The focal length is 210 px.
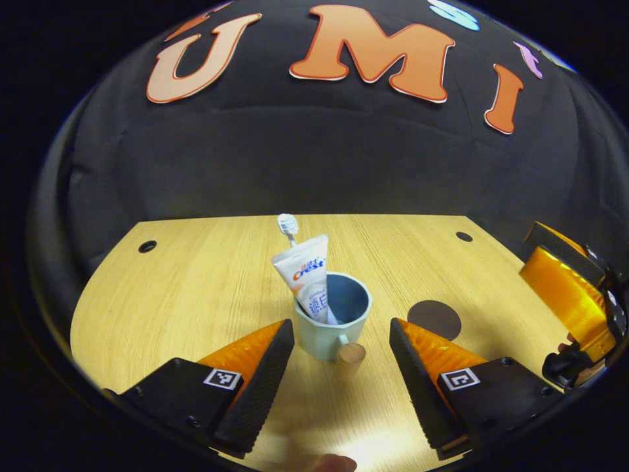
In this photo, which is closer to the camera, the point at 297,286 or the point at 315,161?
the point at 297,286

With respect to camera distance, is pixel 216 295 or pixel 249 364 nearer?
pixel 249 364

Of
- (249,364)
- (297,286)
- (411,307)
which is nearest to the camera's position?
(249,364)

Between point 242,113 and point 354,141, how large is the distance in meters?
0.28

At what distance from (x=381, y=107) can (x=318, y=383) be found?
1.940ft

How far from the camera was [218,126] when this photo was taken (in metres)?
0.40

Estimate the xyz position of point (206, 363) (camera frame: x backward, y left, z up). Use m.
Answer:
(-0.078, 0.059, -0.073)

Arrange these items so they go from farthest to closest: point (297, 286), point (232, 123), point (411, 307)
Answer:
point (232, 123)
point (411, 307)
point (297, 286)

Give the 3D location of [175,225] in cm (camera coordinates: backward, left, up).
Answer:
(-51.6, 40.8, 3.6)

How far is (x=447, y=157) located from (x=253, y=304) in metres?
0.63

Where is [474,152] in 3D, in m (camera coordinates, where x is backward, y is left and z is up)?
(-0.456, -0.480, 0.302)

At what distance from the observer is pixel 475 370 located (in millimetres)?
51

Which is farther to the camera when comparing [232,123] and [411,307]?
[232,123]

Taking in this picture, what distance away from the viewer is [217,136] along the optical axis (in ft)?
1.36

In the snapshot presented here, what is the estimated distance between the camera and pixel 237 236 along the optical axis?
48.6 cm

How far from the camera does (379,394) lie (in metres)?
0.17

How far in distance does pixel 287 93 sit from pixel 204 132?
221 mm

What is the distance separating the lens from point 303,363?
21.5 cm

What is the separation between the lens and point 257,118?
400 millimetres

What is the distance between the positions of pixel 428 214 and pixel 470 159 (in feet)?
0.84

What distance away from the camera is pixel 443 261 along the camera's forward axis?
39.9 centimetres

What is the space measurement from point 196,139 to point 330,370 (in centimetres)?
58.6

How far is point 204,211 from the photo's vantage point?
21.43 inches
